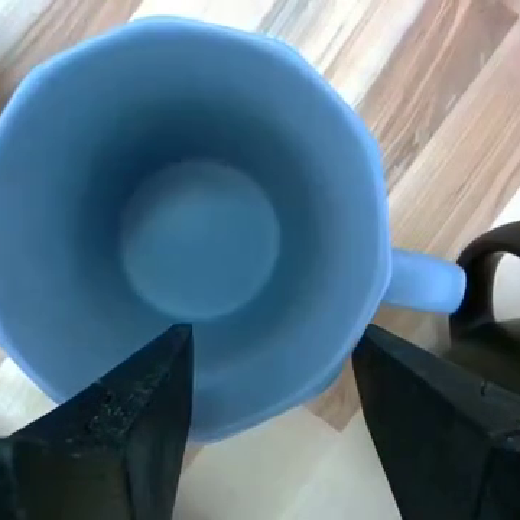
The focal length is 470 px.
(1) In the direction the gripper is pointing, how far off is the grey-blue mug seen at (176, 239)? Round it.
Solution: 5 cm or so.
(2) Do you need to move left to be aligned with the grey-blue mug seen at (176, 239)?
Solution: yep
